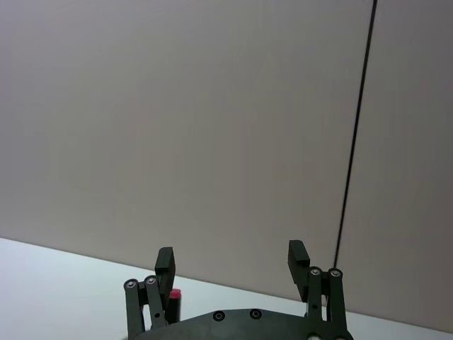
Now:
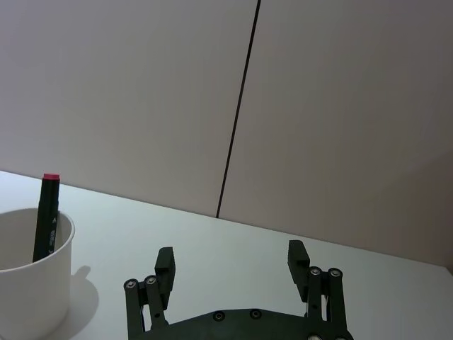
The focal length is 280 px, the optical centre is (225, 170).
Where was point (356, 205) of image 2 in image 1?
out of view
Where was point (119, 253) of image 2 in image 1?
out of view
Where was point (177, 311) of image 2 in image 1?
out of view
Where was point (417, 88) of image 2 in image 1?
out of view
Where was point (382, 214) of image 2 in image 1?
out of view
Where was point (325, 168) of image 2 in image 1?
out of view
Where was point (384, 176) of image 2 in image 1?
out of view
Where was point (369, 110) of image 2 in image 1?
out of view
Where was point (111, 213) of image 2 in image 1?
hidden
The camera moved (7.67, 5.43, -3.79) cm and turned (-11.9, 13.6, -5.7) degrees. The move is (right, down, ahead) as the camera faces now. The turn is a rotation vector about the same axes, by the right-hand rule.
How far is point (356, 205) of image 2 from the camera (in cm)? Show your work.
Same point in image 1: out of view, so can't triangulate
Estimated depth ≈ 47.0 cm
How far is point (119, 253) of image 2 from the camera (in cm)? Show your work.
Same point in image 1: out of view, so can't triangulate
Estimated depth ≈ 40.7 cm
